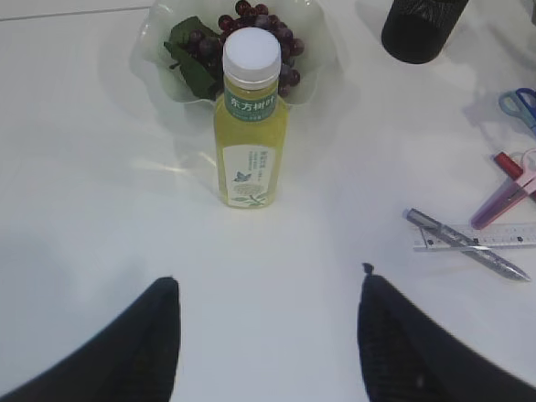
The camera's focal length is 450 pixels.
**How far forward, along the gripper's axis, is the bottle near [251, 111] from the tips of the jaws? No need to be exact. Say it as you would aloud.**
twenty-three centimetres

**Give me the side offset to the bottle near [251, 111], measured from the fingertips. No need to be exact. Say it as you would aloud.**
one centimetre to the left

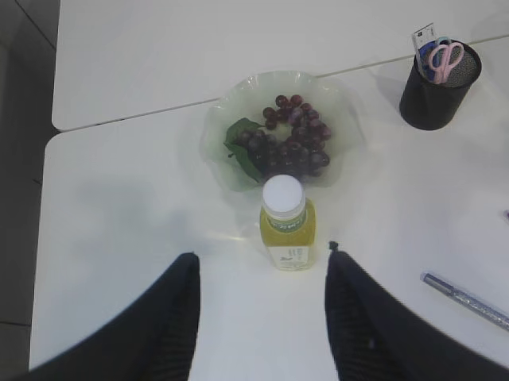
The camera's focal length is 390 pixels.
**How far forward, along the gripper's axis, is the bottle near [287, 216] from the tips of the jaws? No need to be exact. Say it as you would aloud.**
twenty-two centimetres

